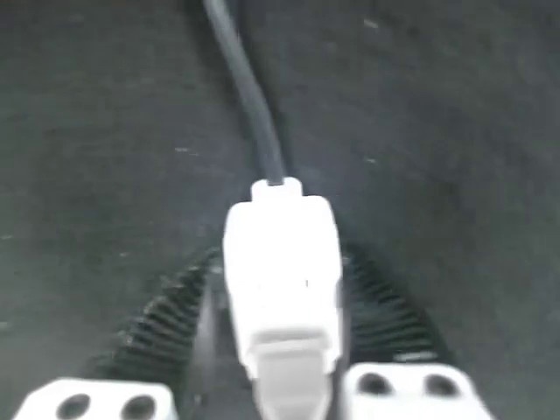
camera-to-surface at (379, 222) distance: 11.6 cm
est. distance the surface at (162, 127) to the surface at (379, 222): 6.6 cm
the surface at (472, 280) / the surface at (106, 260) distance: 11.4 cm
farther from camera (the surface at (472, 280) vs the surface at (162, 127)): the surface at (472, 280)
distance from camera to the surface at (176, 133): 10.3 cm
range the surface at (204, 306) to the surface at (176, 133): 4.5 cm
